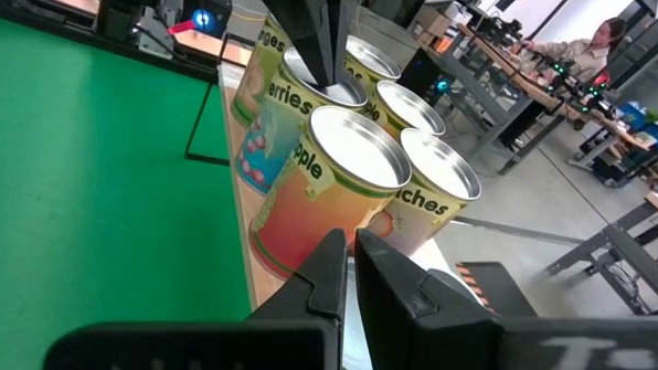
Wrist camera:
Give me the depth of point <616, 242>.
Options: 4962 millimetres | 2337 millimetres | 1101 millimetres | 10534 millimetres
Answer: 2337 millimetres
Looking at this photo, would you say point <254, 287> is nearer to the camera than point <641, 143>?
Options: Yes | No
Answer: Yes
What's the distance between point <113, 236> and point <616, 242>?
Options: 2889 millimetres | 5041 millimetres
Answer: 2889 millimetres
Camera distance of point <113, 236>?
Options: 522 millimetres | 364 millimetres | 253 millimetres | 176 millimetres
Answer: 364 millimetres
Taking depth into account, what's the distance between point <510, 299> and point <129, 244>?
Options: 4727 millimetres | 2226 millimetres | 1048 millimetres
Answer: 2226 millimetres
